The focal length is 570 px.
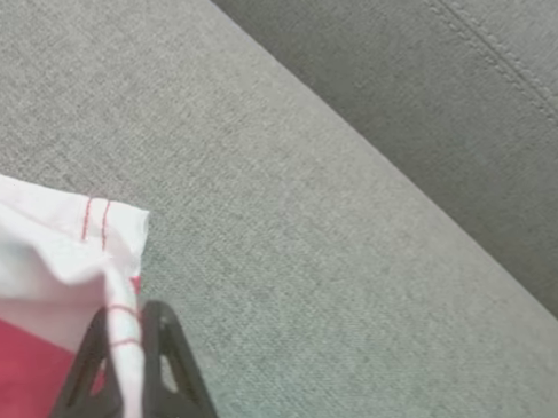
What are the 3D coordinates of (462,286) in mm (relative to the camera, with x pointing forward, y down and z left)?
(226, 29, -64)

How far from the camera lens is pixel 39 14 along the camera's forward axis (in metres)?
0.182

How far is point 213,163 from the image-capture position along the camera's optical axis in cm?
18.3

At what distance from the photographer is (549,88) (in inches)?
13.90

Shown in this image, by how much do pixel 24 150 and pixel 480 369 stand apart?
0.162 metres

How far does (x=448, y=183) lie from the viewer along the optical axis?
0.376 m

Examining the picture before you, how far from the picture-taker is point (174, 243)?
0.158m

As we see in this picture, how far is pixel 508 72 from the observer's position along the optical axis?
351 millimetres

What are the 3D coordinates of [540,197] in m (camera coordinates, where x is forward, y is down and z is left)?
(0.365, -0.004, -0.142)

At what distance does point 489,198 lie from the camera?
37.2 centimetres

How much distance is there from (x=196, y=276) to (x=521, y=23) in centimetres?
27.4

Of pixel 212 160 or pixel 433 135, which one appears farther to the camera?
pixel 433 135

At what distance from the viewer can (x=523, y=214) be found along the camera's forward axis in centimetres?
37.1

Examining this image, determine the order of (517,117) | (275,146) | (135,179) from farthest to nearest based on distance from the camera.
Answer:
(517,117), (275,146), (135,179)

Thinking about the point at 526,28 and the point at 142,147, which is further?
the point at 526,28

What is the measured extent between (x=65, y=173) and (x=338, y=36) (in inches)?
9.42

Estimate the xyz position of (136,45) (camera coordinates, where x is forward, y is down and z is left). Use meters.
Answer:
(0.198, -0.057, 0.049)

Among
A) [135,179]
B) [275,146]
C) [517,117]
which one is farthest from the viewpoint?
[517,117]

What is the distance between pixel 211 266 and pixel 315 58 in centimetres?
23.7

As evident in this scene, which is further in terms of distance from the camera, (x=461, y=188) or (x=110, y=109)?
(x=461, y=188)

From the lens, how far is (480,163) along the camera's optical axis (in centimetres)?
36.6

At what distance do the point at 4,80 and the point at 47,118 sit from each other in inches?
0.70

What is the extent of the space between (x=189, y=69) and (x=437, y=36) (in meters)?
0.189
